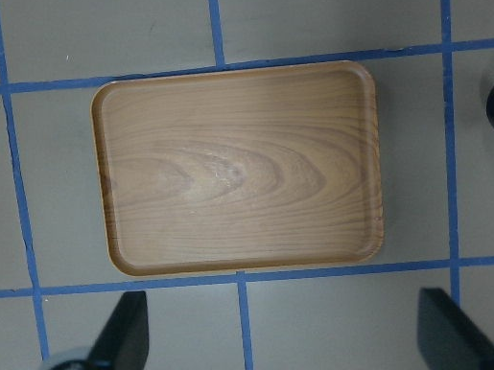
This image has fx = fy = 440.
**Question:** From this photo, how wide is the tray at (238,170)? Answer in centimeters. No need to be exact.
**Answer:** 31 cm

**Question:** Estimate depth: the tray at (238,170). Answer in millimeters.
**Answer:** 498 mm

